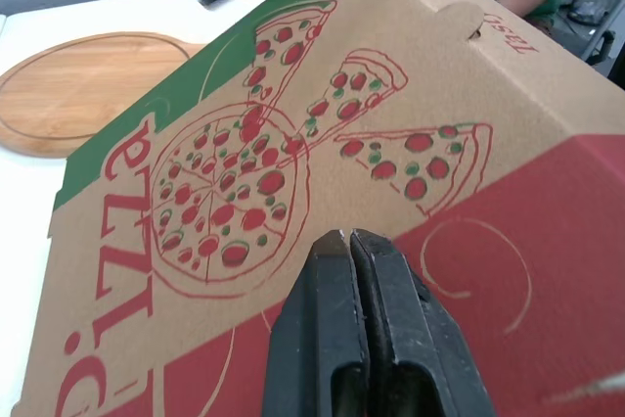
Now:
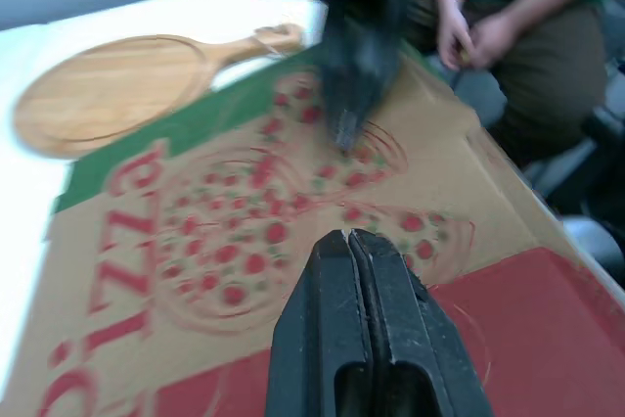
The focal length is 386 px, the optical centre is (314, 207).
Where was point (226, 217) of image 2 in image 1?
[219, 178]
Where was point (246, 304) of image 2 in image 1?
[249, 263]
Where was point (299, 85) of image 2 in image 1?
[279, 27]
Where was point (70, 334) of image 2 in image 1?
[80, 323]
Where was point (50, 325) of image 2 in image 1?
[60, 318]
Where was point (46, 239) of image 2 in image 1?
[50, 235]
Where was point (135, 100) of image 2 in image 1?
[126, 90]
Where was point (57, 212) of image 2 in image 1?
[57, 208]
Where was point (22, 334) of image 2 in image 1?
[36, 331]
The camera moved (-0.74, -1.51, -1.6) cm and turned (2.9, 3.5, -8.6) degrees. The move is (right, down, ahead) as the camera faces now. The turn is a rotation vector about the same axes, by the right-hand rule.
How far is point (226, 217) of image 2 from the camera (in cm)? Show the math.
Match in image 1: (219, 178)
Lens distortion: small
Without the rotation = (219, 178) rotated by (-2.9, -3.5, 8.6) degrees = (198, 181)
Disparity in y = 181 - 217 = -36 px
Pixels from centre = 181 - 207 = -26 px
Depth = (focal length × move down - pixels from centre × move ahead) / disparity = (386 × (-1.51) - (-26) × (-1.6)) / (-36) = (-582.86 - 41.6) / (-36) = -624.46 / (-36) = 17.3 cm
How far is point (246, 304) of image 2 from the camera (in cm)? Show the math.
Match in image 1: (249, 263)
Lens distortion: small
Without the rotation = (249, 263) rotated by (-2.9, -3.5, 8.6) degrees = (215, 272)
Disparity in y = 272 - 304 = -32 px
Pixels from centre = 272 - 207 = 65 px
Depth = (focal length × move down - pixels from centre × move ahead) / disparity = (386 × (-1.51) - 65 × (-1.6)) / (-32) = (-582.86 - (-104)) / (-32) = -478.86 / (-32) = 15.0 cm
